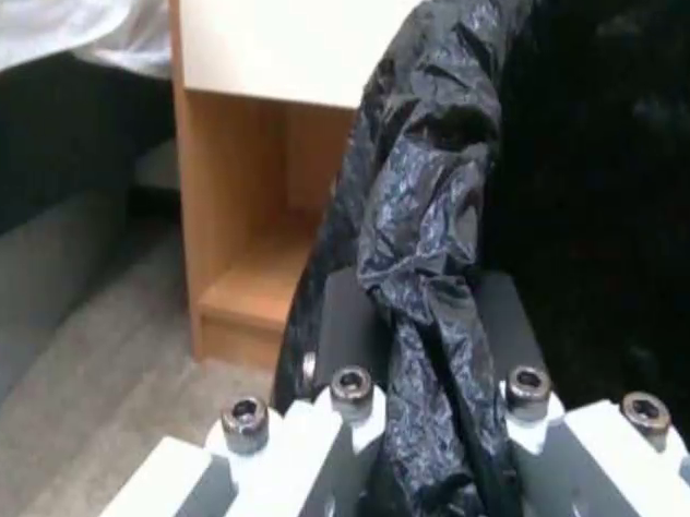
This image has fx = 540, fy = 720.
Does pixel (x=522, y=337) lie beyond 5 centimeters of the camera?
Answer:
yes
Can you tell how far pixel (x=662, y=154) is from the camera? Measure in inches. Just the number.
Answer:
7
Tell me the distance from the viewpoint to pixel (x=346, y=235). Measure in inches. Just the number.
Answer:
5
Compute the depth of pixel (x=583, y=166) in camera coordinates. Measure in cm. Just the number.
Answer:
19
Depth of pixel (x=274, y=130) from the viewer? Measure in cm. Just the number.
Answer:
87
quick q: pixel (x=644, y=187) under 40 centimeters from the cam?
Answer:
yes
